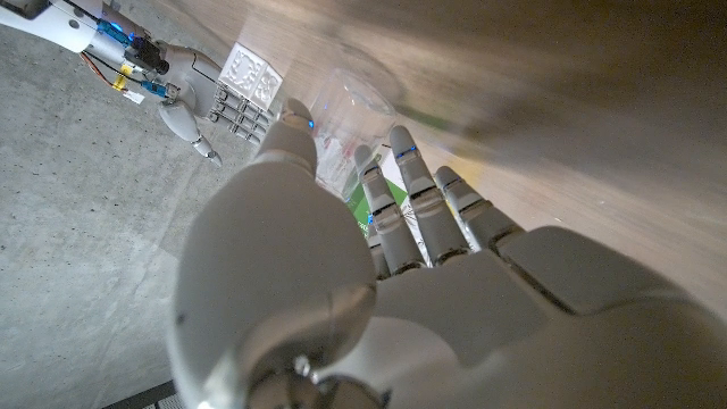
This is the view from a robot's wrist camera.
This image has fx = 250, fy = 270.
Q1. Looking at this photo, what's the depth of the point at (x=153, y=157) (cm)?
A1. 82.9 centimetres.

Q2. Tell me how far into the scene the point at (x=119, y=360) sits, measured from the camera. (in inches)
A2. 44.3 inches.

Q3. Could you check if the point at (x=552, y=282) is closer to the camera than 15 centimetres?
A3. Yes.

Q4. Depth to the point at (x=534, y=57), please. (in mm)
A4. 67 millimetres.

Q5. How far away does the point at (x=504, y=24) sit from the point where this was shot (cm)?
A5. 6.3 centimetres.

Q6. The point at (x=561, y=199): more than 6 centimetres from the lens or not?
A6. Yes.

